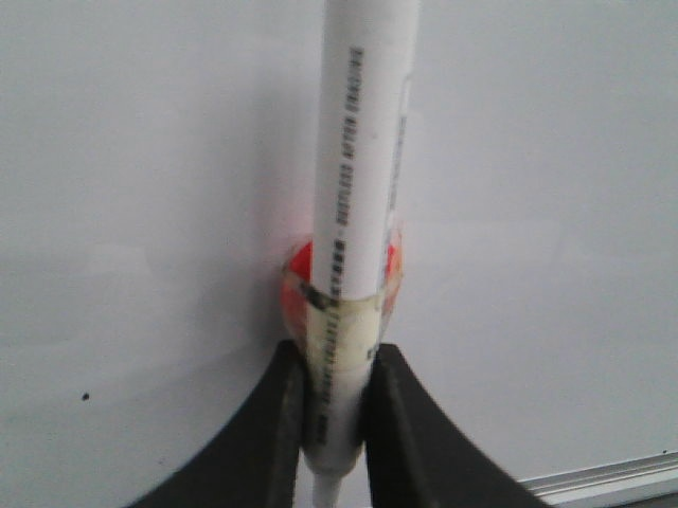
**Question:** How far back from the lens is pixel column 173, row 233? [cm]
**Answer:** roughly 13.6 cm

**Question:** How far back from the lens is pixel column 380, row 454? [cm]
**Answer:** roughly 9.1 cm

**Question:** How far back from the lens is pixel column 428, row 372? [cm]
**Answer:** roughly 18.0 cm

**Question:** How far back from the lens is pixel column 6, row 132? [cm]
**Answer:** roughly 11.6 cm

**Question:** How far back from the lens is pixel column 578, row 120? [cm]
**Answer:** roughly 15.5 cm

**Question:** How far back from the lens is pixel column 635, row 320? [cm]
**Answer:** roughly 19.9 cm

